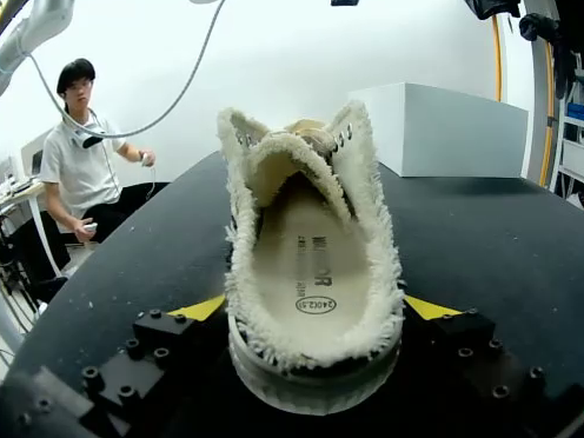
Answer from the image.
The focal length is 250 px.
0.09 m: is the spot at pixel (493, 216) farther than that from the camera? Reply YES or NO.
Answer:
YES
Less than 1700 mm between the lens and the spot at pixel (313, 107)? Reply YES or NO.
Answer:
YES
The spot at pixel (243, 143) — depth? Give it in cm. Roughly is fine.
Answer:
13 cm
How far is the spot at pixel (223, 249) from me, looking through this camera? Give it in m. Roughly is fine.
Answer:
0.19 m
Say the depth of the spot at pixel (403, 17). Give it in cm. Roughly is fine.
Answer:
89 cm
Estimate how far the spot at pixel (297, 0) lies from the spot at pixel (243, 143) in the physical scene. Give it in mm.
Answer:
1465 mm
